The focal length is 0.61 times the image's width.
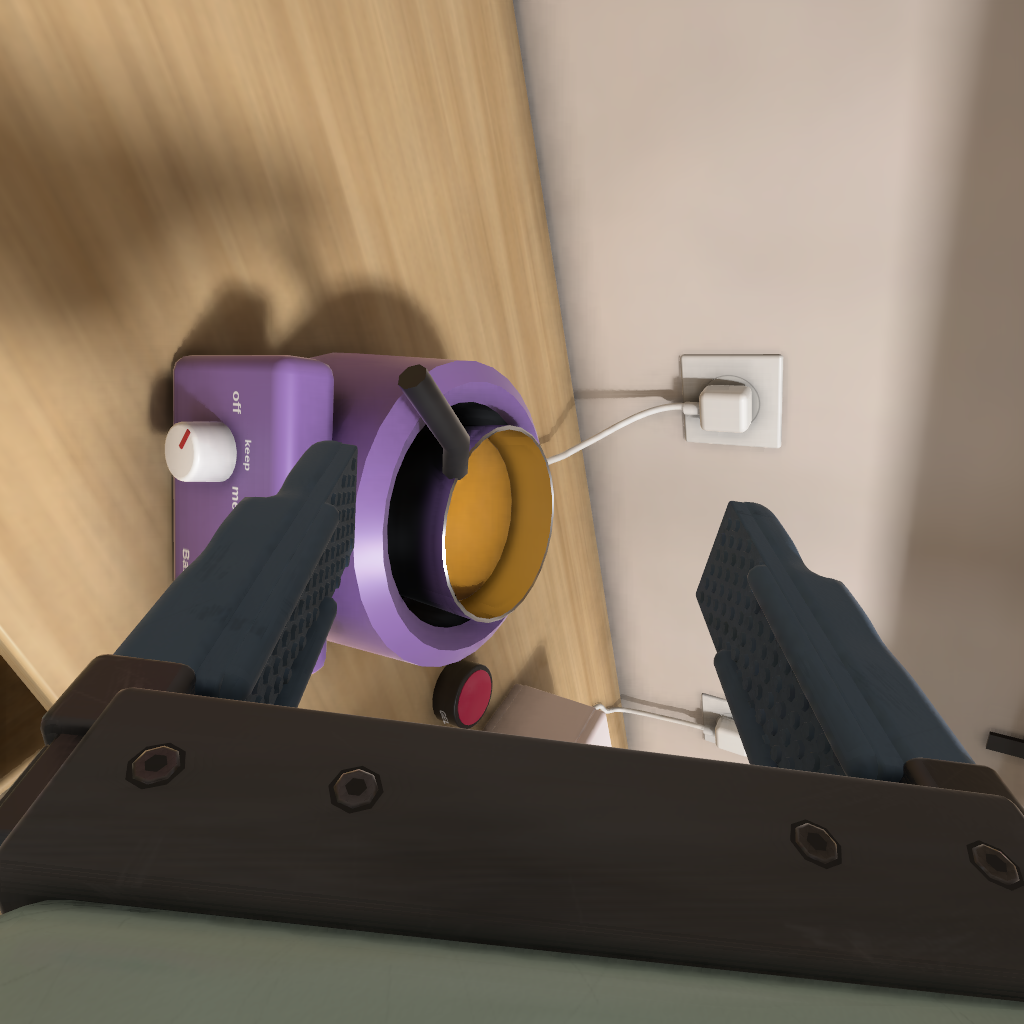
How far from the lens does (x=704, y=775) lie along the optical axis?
6.5cm

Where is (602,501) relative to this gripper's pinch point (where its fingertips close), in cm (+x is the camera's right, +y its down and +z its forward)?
(9.1, -1.4, 53.6)

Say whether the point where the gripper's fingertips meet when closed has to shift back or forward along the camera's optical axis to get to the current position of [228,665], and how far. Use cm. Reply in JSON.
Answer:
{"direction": "back", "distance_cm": 7.1}

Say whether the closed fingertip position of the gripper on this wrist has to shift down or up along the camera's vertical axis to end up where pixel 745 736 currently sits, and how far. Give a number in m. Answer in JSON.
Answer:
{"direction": "down", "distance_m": 0.038}

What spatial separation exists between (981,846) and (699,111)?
50.8 centimetres

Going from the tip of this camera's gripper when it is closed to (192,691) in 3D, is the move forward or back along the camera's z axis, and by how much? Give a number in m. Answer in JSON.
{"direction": "back", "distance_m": 0.075}

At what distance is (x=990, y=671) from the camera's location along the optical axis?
0.56m

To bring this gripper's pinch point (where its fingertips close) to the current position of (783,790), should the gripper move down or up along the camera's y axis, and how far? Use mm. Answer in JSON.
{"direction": "down", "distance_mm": 26}

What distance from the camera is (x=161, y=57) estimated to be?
0.28 meters

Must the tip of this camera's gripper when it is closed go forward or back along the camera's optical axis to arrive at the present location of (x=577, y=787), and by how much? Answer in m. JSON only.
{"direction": "back", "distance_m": 0.092}

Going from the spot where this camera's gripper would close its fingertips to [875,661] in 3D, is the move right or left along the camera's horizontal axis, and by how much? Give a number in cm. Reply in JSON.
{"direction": "right", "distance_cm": 5.2}

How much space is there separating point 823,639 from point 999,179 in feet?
1.43

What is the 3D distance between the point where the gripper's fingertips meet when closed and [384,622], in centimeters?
15.1

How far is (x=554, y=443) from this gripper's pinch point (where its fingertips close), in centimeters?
46.3

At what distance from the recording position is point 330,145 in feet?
1.17

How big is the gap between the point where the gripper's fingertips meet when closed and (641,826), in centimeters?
9.8

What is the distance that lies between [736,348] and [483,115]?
263 millimetres

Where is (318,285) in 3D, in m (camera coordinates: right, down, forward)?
(-0.109, -0.127, 0.361)

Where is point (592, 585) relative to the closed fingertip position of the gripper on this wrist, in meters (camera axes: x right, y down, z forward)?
(0.085, 0.080, 0.573)

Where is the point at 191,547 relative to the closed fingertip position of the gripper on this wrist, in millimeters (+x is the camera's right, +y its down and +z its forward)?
(-154, 14, 142)
